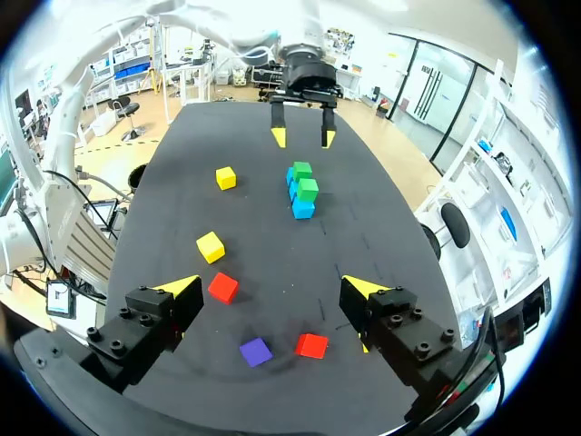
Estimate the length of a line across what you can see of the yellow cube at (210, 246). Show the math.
True size ≈ 3.7 cm
Opposite edges: (204, 236), (217, 258)
Size in the image = sqrt((217 - 204)^2 + (258 - 236)^2) = 26 px
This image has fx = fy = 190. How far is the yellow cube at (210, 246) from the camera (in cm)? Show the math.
Depth = focal length * true size / size in the image = 190 * 3.7 / 26 = 27.0 cm
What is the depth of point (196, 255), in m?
0.275
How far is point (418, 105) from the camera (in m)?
2.826
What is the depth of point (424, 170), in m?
2.372
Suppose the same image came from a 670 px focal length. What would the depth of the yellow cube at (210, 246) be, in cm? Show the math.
Depth = focal length * true size / size in the image = 670 * 3.7 / 26 = 95.3 cm
